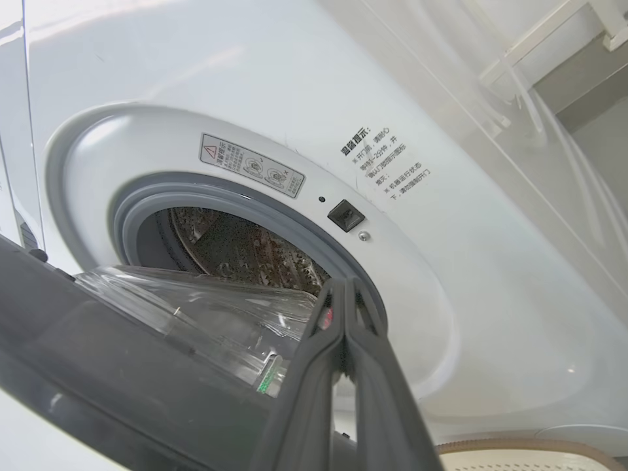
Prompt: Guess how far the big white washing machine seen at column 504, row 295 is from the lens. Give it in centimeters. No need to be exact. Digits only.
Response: 22

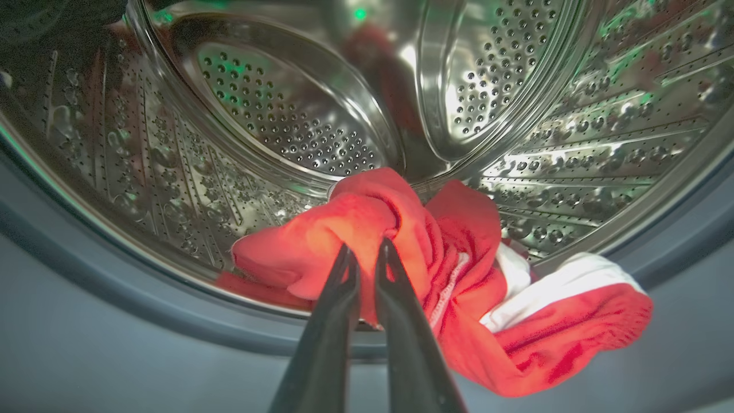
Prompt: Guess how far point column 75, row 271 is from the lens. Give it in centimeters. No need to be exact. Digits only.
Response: 12

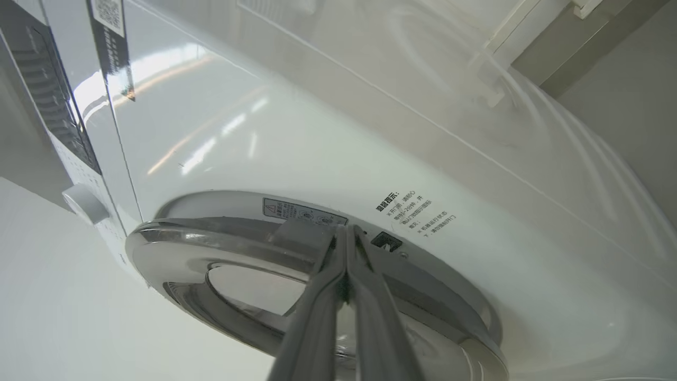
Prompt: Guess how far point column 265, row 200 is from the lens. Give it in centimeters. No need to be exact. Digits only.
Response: 17

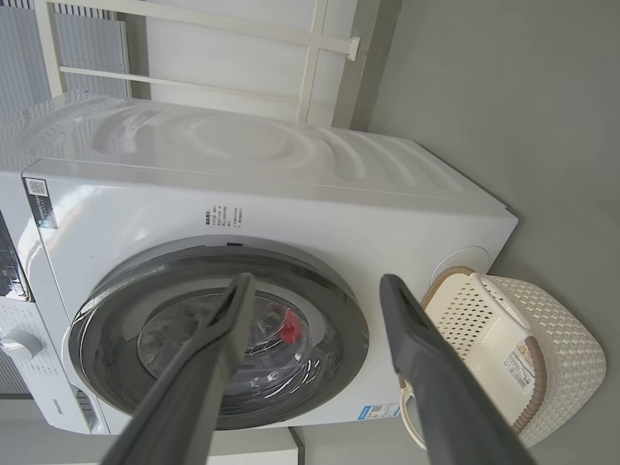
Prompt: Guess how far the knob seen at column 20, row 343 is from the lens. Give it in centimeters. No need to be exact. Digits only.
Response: 46

